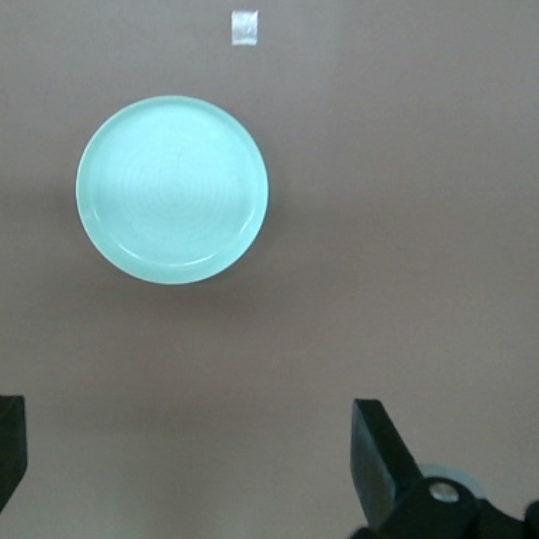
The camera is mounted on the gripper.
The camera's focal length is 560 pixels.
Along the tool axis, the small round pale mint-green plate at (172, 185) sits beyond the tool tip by 39 cm.
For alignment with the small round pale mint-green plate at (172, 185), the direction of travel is left.
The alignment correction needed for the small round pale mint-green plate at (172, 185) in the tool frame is 4 cm to the left and 4 cm up.
